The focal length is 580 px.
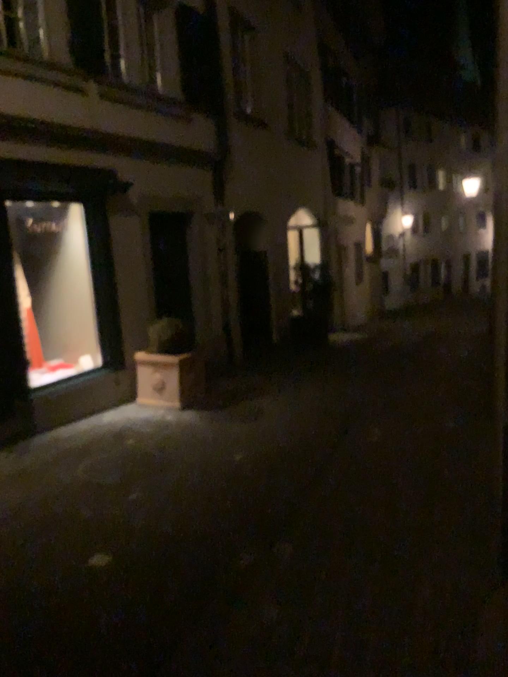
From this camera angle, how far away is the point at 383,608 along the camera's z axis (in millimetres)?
2363

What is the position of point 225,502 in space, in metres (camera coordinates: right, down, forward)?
(-0.17, 1.04, 3.49)

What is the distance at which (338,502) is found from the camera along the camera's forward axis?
135 inches

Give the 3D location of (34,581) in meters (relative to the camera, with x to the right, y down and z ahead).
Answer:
(-1.02, 1.17, 2.70)

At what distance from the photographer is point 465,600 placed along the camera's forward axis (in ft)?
7.79

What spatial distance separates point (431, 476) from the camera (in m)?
3.70

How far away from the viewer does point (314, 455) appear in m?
4.28

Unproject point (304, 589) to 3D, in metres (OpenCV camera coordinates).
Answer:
(0.23, 1.15, 2.56)

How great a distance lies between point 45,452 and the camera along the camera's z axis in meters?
4.51

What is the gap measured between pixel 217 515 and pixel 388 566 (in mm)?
1060

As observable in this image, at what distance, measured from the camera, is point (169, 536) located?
3084 millimetres

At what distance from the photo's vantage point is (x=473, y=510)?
3170mm

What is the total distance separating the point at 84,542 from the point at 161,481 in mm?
849

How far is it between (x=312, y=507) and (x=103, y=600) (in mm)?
1318

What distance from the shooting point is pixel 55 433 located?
4977 millimetres
